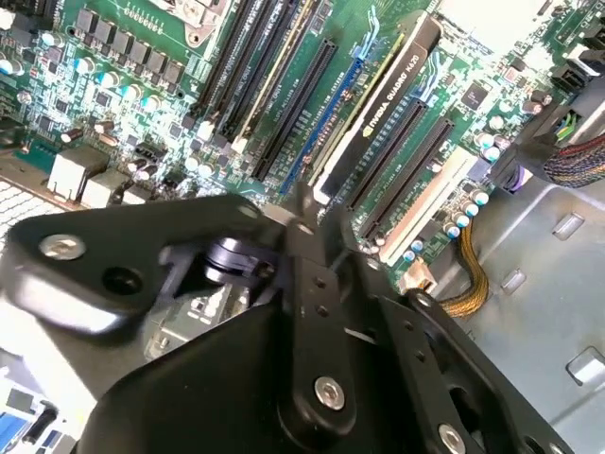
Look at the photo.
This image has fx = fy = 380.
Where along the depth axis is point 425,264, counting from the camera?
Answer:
It's roughly 260 millimeters from the lens.
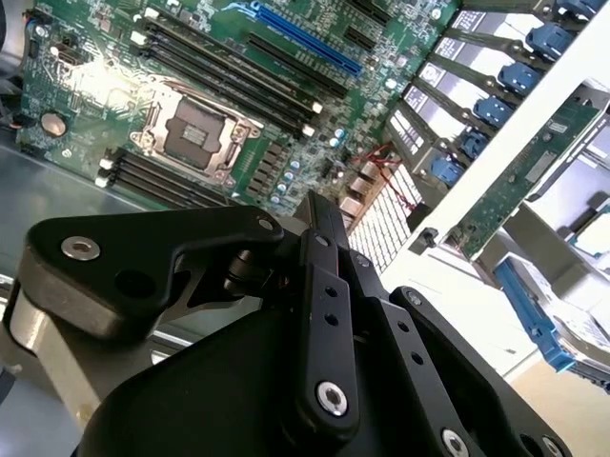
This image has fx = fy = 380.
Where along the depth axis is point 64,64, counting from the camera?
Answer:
It's roughly 307 millimeters from the lens.
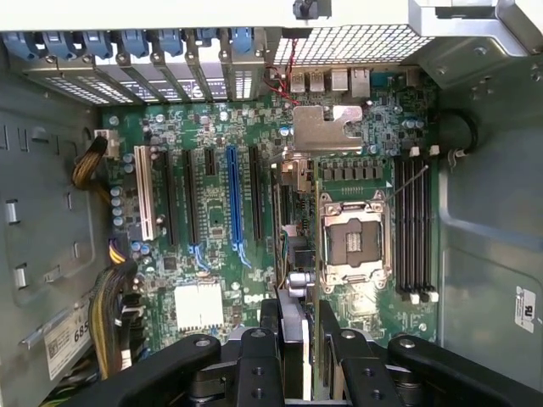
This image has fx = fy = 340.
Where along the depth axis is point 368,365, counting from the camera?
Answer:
It's roughly 93 millimeters from the lens.
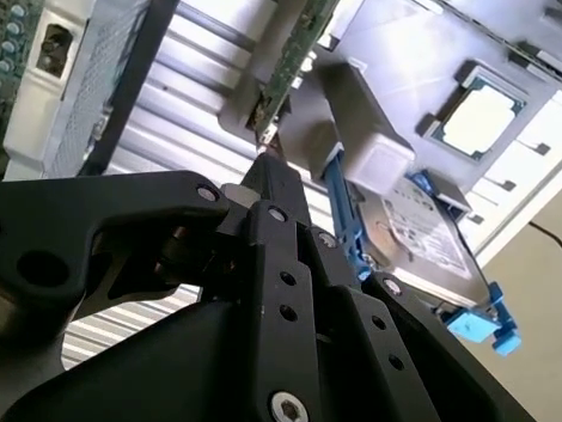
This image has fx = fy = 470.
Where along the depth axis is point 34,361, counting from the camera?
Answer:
It's roughly 66 millimeters from the lens.
